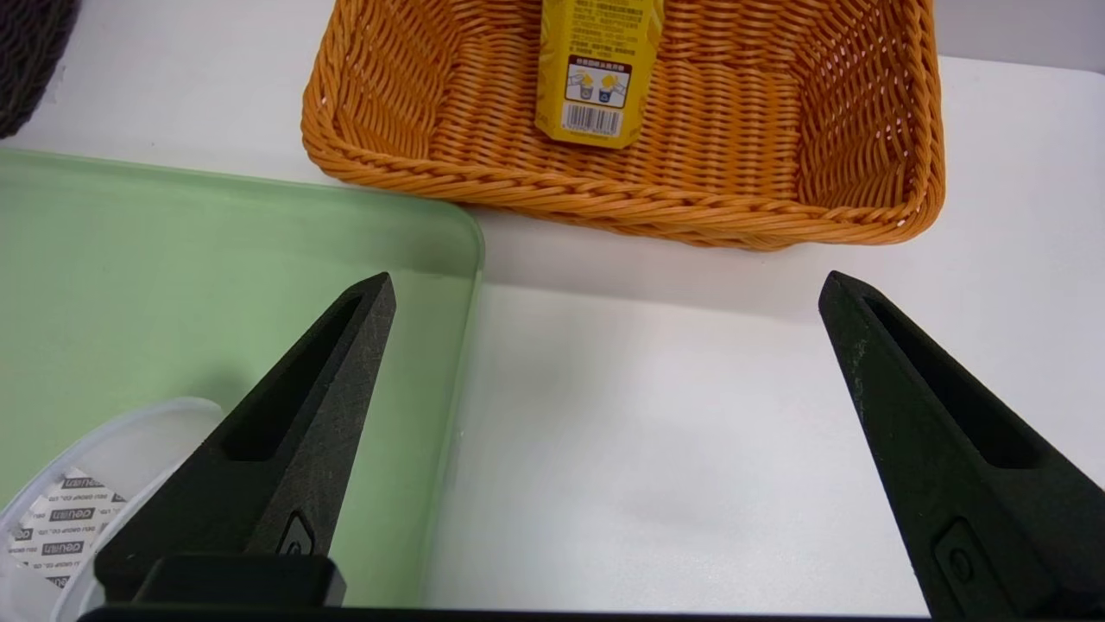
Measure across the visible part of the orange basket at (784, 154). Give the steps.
True size ≈ 29.5 cm
Edge pixels: (302, 125), (941, 125)
Size in pixels = 941 − 302 = 639 px
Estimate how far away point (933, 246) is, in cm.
33.8
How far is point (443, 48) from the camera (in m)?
0.358
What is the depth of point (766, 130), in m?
0.347
